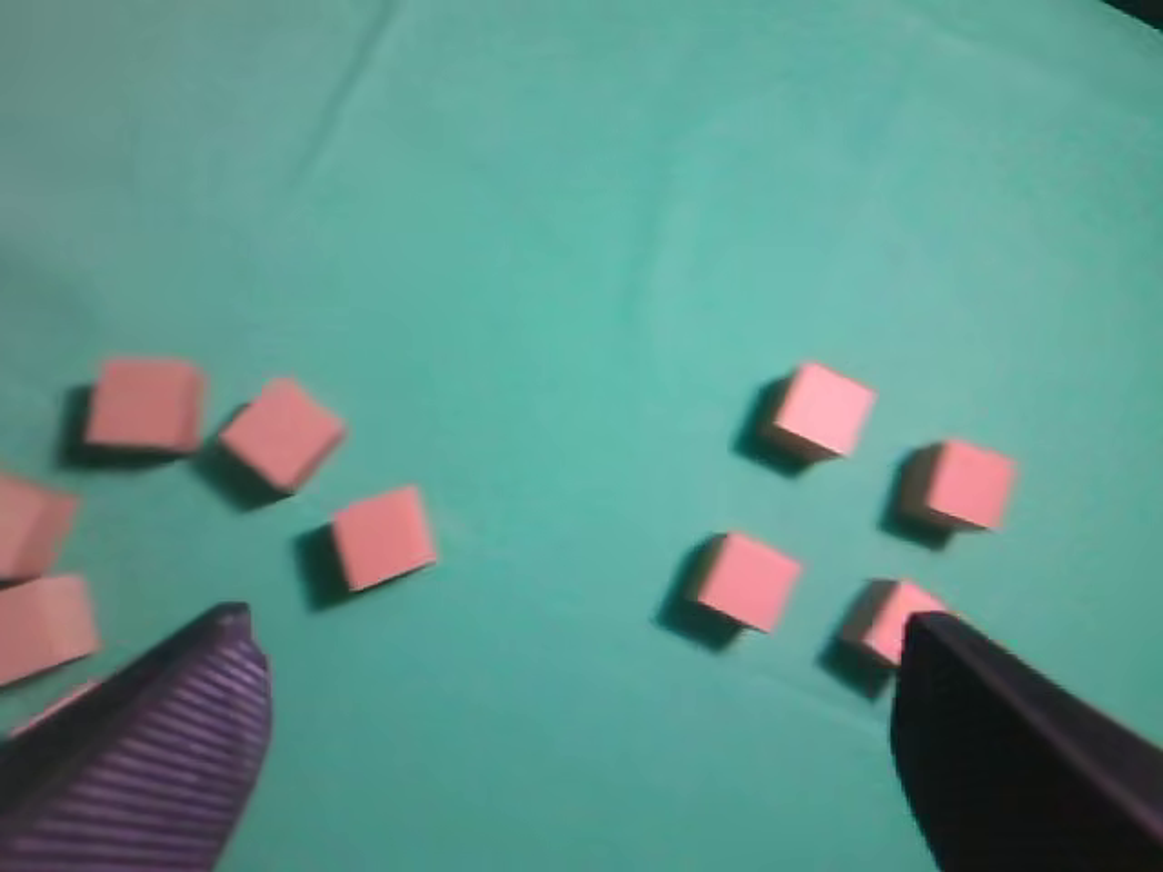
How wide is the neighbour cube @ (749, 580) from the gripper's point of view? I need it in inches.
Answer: 1.3in
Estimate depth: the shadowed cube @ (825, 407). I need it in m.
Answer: 0.354m
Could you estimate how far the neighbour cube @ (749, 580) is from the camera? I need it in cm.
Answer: 33.7cm
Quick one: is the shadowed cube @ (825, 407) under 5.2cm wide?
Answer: Yes
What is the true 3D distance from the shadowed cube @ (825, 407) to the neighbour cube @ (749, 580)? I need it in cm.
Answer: 7.5cm
